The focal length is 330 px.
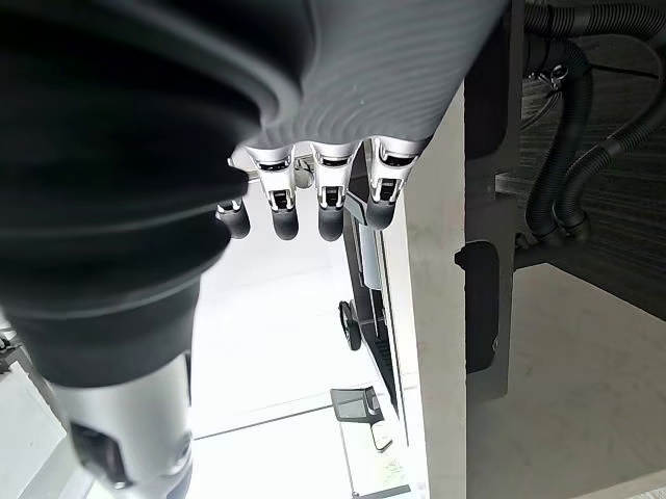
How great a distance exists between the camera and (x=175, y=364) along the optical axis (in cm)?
6.6

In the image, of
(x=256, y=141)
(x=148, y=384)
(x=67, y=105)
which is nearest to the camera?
(x=67, y=105)

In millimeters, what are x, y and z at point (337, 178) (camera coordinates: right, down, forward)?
(10, -43, 161)

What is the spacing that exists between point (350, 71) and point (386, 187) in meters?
0.088

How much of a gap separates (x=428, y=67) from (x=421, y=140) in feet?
0.122

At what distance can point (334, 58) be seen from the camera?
69 millimetres

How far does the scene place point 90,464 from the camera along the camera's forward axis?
70 millimetres

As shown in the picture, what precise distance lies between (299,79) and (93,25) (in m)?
0.037

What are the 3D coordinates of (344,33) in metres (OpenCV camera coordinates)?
(0.005, -0.045, 0.064)

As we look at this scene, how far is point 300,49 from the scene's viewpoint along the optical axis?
6.2 cm

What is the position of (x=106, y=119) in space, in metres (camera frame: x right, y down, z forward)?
(-0.029, -0.020, 0.046)

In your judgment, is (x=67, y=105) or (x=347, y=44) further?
(x=347, y=44)

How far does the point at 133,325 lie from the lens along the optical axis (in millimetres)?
56

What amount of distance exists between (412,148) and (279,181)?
0.080 metres

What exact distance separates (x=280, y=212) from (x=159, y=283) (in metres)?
0.156

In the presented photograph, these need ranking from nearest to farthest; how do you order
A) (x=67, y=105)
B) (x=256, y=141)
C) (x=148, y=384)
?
(x=67, y=105), (x=148, y=384), (x=256, y=141)

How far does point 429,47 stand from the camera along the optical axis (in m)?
0.072

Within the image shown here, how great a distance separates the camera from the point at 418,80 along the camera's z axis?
0.269 ft

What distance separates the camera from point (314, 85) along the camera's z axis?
7.4 cm

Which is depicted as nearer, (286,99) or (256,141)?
(286,99)

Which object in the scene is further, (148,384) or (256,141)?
(256,141)

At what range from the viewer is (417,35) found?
69 millimetres

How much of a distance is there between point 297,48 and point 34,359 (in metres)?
0.073
